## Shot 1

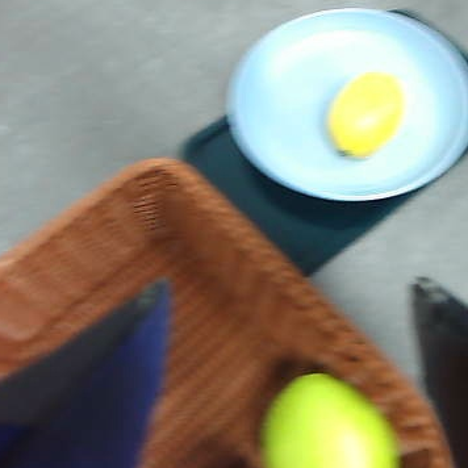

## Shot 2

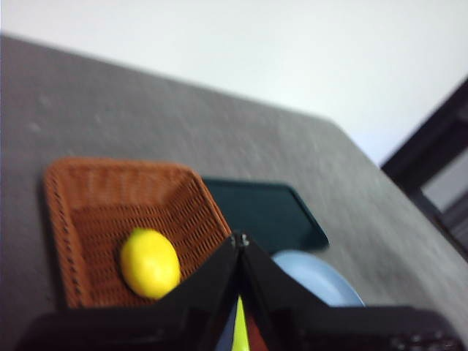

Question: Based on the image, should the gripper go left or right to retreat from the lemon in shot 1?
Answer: left

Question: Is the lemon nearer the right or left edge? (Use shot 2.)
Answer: left

